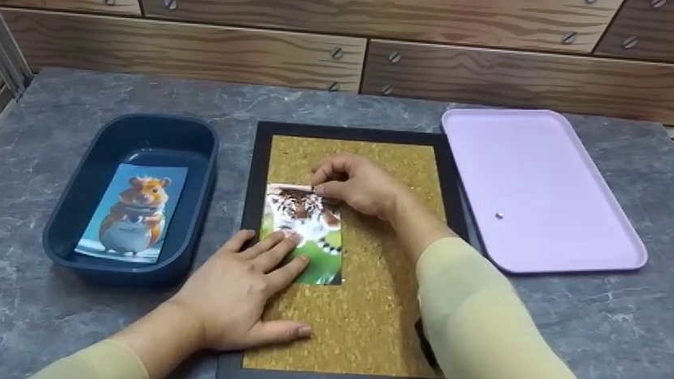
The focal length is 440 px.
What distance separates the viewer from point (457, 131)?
0.717 m

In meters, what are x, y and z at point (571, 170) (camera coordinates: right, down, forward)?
(0.355, -0.029, 0.684)

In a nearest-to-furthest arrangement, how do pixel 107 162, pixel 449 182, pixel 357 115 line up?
pixel 107 162
pixel 449 182
pixel 357 115

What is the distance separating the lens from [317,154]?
0.657 meters

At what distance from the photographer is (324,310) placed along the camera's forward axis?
50.9 cm

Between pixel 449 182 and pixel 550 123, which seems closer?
pixel 449 182

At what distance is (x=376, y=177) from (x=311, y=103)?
262mm

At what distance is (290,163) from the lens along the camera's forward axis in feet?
2.108

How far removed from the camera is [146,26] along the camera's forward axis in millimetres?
687

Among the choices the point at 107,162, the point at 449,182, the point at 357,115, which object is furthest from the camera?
the point at 357,115

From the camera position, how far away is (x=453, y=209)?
621mm

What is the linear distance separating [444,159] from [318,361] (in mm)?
361

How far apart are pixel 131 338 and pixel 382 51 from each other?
0.554 metres

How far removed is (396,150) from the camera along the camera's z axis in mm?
678

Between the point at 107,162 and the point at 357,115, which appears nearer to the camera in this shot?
the point at 107,162

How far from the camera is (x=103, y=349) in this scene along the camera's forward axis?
0.363 metres

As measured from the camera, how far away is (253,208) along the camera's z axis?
57.7cm

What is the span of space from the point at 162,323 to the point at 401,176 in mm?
385

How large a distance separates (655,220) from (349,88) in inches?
19.97

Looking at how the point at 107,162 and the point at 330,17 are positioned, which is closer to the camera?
the point at 107,162

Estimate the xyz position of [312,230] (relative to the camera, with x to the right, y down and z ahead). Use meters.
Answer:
(-0.033, 0.055, 0.575)

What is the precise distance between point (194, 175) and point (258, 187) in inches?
3.76

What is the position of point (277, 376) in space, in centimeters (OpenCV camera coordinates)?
(-6.3, 19.7, 45.6)
